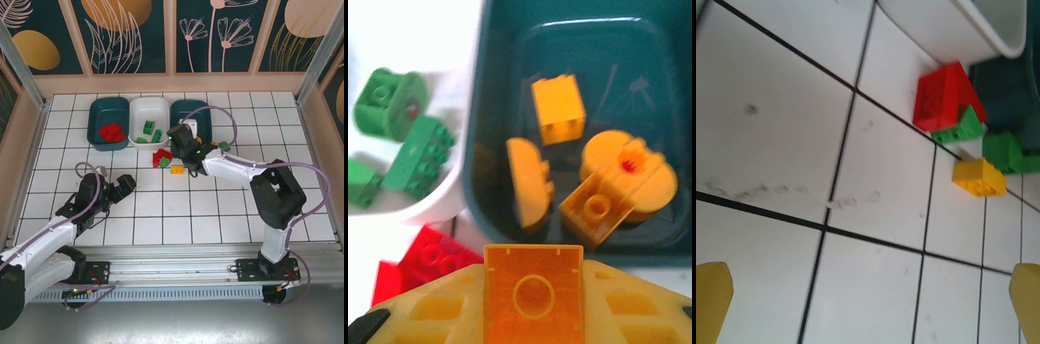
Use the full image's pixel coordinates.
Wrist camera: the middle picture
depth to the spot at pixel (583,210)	168 millimeters
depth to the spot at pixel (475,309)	63 millimeters
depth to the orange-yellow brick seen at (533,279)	81 millimeters
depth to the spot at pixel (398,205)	231 millimeters
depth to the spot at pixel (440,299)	70 millimeters
